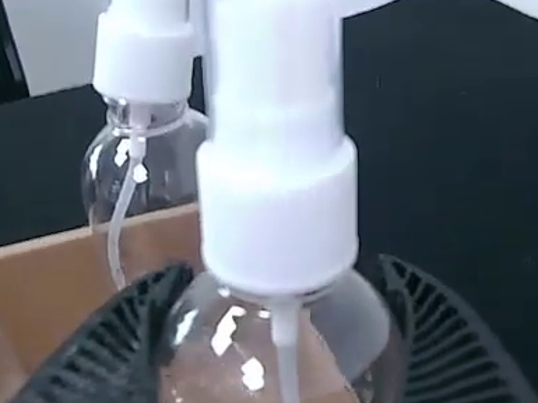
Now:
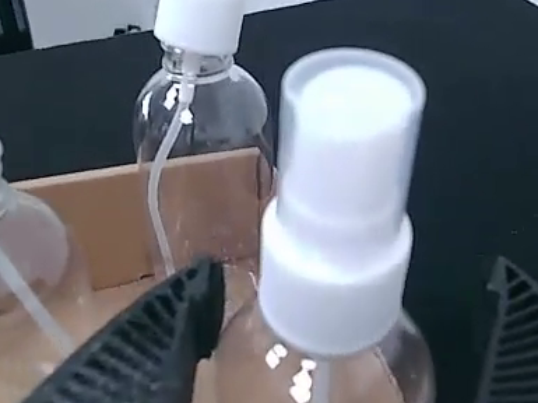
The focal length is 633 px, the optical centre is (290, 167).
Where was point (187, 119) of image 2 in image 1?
[141, 176]
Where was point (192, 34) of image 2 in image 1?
[134, 82]
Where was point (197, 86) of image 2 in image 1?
[149, 138]
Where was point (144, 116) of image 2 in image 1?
[92, 175]
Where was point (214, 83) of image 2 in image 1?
[168, 133]
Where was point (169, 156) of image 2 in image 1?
[127, 215]
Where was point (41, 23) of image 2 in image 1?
[37, 72]
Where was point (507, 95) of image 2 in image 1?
[506, 112]
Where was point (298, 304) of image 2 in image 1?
moved
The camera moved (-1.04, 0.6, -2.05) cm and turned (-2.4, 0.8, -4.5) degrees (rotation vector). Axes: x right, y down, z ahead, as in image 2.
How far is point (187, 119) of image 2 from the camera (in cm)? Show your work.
Same point in image 1: (141, 176)
Lens distortion: small
With the camera's turn undone = (141, 176) rotated by (2.4, -0.8, 4.5) degrees = (132, 137)
Parallax in x = 132 - 187 = -55 px
Pixels from centre = 132 - 290 = -158 px
Depth = (focal length × move right - pixels from centre × move ahead) / parallax = (633 × (-1.04) - (-158) × (-2.05)) / (-55) = (-658.32 - 323.9) / (-55) = -982.22 / (-55) = 17.9 cm
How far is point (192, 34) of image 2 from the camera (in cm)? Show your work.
Same point in image 1: (134, 82)
Lens distortion: small
With the camera's turn undone = (134, 82) rotated by (2.4, -0.8, 4.5) degrees = (132, 42)
Parallax in x = 132 - 192 = -60 px
Pixels from centre = 132 - 290 = -158 px
Depth = (focal length × move right - pixels from centre × move ahead) / parallax = (633 × (-1.04) - (-158) × (-2.05)) / (-60) = (-658.32 - 323.9) / (-60) = -982.22 / (-60) = 16.4 cm
